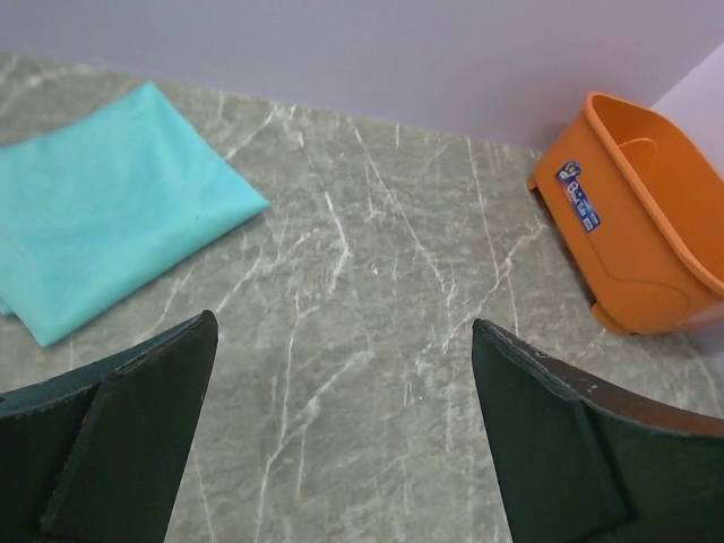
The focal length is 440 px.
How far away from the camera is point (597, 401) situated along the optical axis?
0.262 feet

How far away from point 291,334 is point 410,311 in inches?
5.99

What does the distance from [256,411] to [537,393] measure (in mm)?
346

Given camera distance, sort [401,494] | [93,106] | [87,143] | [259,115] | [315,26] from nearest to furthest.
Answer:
[401,494] < [87,143] < [93,106] < [315,26] < [259,115]

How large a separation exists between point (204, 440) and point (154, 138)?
31.6 centimetres

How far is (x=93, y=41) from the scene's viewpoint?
0.52 m

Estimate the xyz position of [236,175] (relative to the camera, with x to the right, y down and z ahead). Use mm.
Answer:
(-138, -110, 495)

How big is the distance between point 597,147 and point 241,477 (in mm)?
637

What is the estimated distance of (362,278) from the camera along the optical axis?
528 millimetres

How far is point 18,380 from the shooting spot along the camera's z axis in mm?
339

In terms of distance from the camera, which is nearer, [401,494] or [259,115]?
[401,494]

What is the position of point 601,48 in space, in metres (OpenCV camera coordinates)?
(0.387, -0.364, 0.704)

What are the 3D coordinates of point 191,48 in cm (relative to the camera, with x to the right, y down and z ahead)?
(-21.1, -28.3, 54.9)

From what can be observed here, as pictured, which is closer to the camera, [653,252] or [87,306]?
[87,306]

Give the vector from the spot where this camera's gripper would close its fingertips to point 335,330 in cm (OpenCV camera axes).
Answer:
(-2.1, 4.3, 32.6)

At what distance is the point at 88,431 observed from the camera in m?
0.08

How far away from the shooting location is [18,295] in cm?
35.2

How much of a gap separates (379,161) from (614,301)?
399 millimetres

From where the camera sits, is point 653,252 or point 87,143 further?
point 653,252

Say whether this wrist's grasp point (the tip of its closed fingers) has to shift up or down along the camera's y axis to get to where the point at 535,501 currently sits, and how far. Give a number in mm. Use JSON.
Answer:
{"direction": "down", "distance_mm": 32}

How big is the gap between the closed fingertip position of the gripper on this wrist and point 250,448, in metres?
0.28

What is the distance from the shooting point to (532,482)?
0.10 meters

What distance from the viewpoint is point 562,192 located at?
71.0 centimetres

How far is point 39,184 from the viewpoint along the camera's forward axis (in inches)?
16.14

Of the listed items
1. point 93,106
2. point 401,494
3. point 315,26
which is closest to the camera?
point 401,494

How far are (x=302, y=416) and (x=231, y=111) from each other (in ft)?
1.35

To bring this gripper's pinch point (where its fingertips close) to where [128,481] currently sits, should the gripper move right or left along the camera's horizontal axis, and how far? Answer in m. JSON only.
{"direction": "left", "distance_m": 0.044}
